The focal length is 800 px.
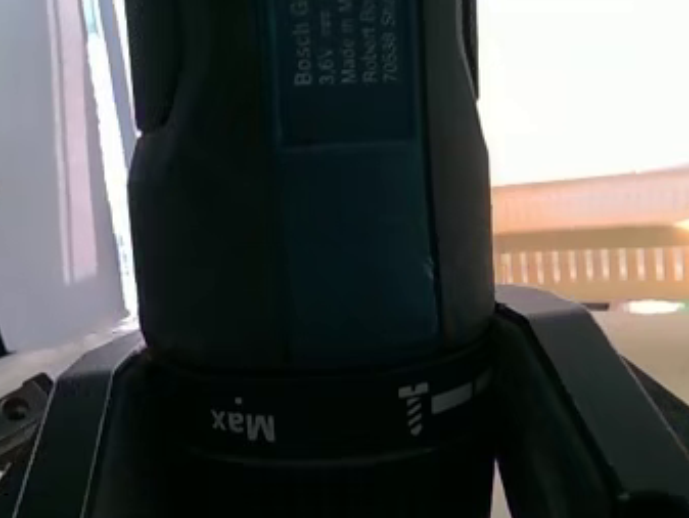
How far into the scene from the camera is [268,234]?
0.071 metres

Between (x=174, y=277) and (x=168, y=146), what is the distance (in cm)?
1.2

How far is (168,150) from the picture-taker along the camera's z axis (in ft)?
0.244

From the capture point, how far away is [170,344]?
0.254 ft

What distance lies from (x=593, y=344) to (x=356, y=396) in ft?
0.075

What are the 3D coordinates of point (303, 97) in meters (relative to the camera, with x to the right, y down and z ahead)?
(-0.004, -0.014, 0.068)

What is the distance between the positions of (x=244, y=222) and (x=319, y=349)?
1.3cm

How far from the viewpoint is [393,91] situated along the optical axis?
70 millimetres

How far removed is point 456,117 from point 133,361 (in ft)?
0.132

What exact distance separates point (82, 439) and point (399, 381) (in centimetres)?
2.9

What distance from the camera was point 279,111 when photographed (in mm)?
68

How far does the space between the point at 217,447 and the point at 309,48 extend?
3.8cm

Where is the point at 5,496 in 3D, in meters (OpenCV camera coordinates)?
(-0.029, 0.020, 0.064)

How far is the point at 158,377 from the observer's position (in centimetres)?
8.1

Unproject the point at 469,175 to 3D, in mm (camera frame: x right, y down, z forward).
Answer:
(11, -8, 77)

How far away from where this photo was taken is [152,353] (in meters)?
0.081

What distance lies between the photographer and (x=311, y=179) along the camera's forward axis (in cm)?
6.9

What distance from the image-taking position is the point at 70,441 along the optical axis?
0.069 m
